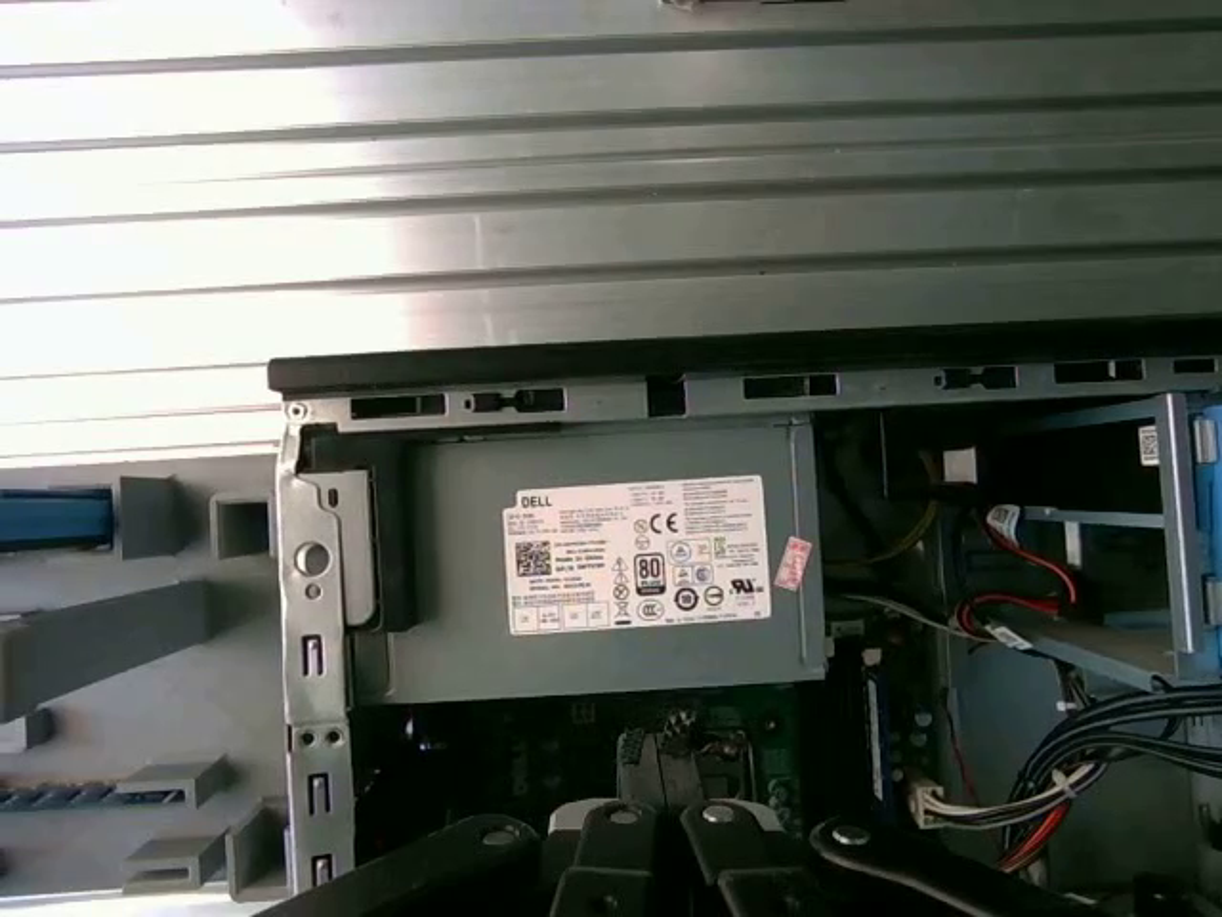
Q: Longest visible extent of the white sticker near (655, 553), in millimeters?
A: 76 mm
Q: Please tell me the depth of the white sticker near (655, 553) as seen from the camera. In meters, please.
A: 0.222 m
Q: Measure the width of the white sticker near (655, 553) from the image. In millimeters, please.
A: 41 mm
